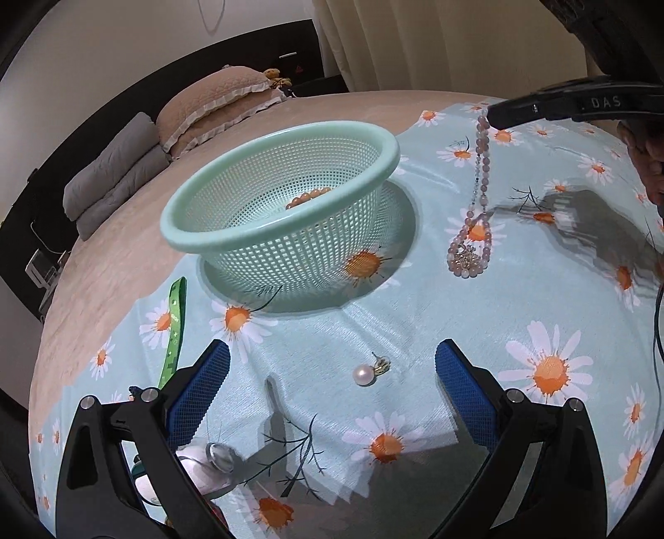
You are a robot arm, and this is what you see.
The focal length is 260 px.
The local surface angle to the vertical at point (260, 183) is 14°.
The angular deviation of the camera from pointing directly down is 46°.
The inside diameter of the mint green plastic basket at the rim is 197 mm.
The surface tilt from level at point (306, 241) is 64°.
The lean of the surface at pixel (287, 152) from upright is 10°.
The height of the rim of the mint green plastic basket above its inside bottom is 68 mm.
